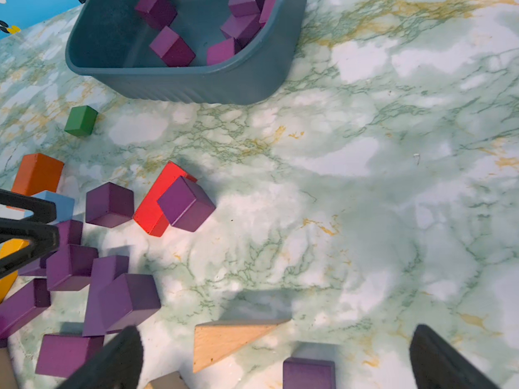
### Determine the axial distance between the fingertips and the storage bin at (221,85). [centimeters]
17.3 centimeters

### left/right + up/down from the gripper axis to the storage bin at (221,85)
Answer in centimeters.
3.9 centimeters to the left; 5.2 centimeters up

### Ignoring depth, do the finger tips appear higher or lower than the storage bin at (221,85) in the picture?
lower

